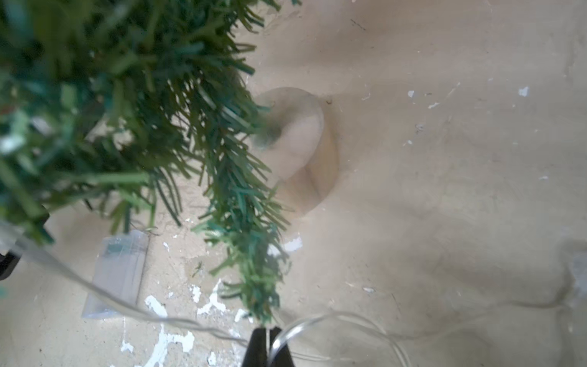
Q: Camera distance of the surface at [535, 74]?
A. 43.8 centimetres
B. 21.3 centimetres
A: B
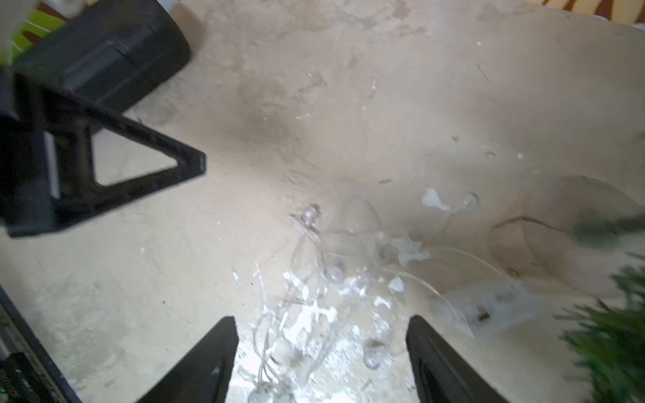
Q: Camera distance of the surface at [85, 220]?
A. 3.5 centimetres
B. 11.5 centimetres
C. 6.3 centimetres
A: B
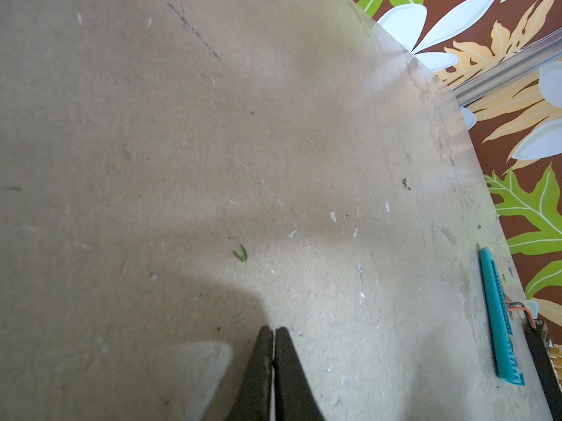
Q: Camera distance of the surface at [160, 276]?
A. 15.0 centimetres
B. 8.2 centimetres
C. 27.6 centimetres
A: B
